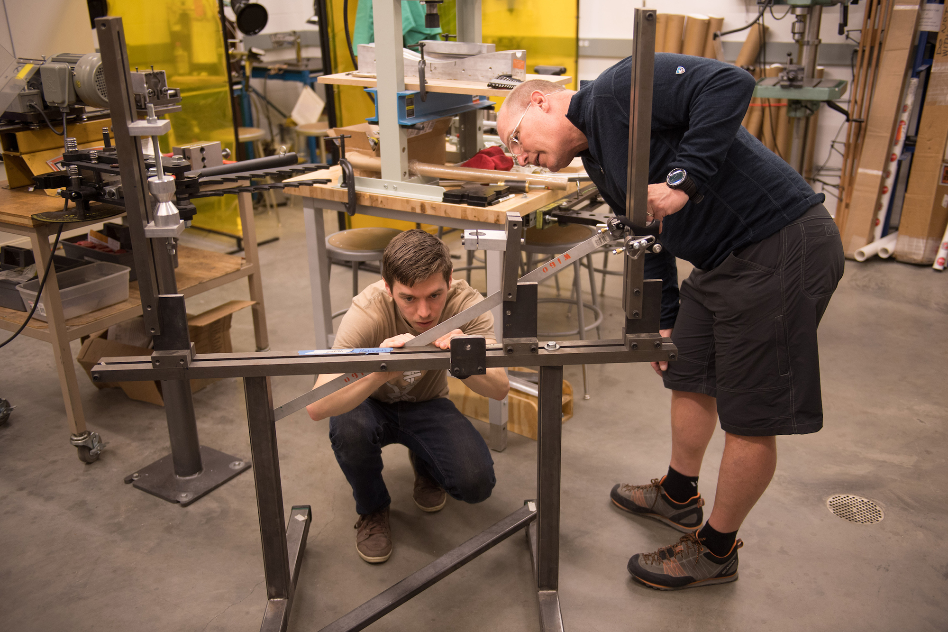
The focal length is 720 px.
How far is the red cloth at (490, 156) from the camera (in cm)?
252.5
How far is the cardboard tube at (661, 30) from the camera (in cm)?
435.7
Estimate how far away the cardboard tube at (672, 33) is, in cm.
431.2
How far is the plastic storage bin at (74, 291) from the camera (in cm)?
245.3
